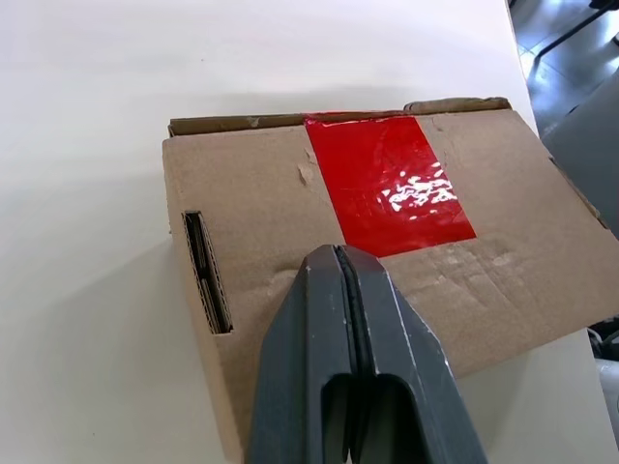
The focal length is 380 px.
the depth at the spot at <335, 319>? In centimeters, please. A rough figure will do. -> 6 centimeters
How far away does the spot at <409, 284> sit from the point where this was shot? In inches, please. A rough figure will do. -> 4 inches
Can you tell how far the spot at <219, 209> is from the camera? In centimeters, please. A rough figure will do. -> 10 centimeters
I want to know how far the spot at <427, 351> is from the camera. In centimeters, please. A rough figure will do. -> 6 centimeters
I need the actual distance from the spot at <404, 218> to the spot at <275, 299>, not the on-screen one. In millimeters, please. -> 49 millimeters
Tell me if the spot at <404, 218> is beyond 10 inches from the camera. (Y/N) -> N
